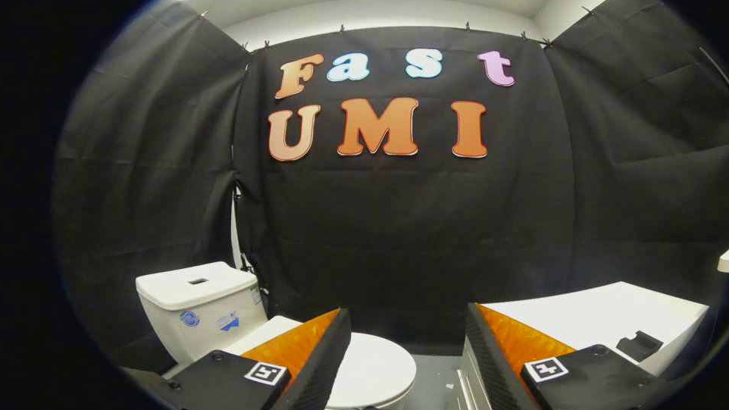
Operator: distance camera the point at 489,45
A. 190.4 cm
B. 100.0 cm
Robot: B
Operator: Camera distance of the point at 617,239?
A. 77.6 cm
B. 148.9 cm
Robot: A
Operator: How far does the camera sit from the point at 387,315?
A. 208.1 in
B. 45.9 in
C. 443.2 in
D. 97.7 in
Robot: B
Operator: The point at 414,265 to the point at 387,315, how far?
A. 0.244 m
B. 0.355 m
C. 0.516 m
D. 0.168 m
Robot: B
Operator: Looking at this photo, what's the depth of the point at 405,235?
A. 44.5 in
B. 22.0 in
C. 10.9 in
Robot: A
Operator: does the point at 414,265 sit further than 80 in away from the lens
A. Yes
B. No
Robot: B
